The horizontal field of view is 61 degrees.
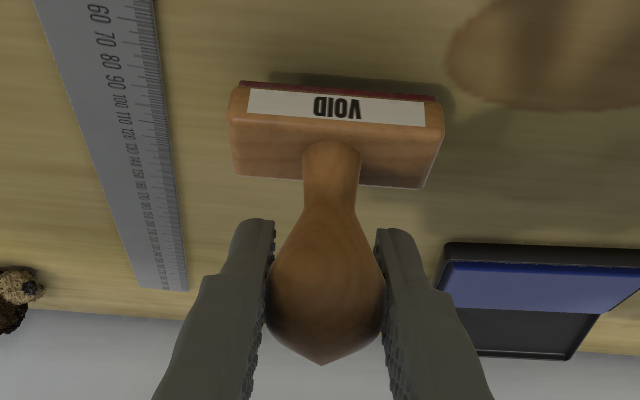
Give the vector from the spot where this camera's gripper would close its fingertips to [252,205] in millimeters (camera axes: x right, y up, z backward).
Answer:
(-34, 12, -93)

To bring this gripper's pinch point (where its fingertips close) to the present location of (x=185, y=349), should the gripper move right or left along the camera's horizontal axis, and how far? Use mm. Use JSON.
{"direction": "left", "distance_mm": 26}

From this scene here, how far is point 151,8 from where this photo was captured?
0.506 ft

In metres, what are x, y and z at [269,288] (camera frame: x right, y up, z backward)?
(-0.012, -0.021, -0.131)

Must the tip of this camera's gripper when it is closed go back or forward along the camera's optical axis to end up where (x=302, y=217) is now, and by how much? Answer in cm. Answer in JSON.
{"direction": "back", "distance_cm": 2.4}

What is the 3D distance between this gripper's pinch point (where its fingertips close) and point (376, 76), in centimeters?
5.9

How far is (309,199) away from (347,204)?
11mm

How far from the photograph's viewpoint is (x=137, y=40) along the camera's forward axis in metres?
0.165

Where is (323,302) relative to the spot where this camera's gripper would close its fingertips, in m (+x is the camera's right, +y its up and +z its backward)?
(0.000, -0.008, 0.045)

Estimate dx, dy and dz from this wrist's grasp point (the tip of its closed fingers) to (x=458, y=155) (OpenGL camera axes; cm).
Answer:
(5.3, 3.2, -4.6)

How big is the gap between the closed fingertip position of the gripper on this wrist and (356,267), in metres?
0.041

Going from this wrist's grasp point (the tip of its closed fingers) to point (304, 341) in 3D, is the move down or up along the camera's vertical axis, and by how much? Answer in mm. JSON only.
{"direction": "down", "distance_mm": 18}

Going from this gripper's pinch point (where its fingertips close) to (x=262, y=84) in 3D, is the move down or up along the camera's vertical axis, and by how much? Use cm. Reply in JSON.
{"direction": "up", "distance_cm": 4.9}

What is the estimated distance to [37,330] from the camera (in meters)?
0.434

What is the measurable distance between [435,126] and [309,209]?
0.139 feet

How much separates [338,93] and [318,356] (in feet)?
0.245

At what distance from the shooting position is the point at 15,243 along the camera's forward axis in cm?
32.0

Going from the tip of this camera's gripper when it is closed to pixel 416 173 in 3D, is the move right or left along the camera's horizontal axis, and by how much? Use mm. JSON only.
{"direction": "right", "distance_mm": 28}

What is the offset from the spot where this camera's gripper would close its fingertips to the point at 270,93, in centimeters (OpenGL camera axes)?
(-1.5, 4.5, 1.4)

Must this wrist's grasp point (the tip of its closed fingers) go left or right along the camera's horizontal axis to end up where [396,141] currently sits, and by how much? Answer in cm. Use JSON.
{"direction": "right", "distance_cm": 2.0}
